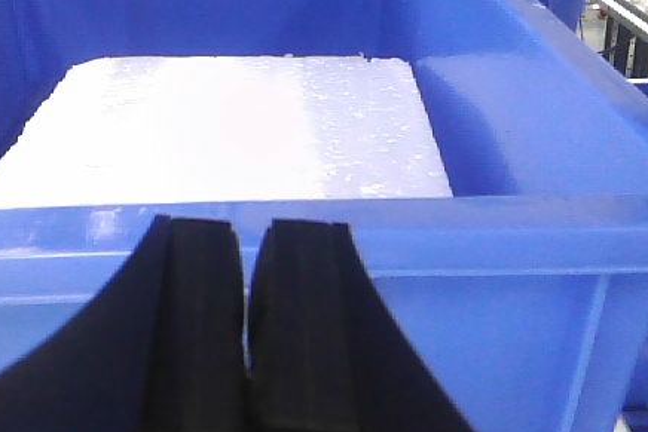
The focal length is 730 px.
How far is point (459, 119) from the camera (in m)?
0.407
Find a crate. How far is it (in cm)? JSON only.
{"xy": [95, 257], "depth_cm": 18.9}
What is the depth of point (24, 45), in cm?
63.4
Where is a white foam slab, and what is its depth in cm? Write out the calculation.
Location: (214, 126)
Edges: (21, 134), (429, 123)
Span in the image = √((429 - 21)² + (134 - 123)²) = 408 px
Physical span ≈ 24.2 cm
Distance = focal length · physical span / span in the image = 730 · 24.2 / 408 = 43.3 cm
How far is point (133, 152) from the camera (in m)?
0.414
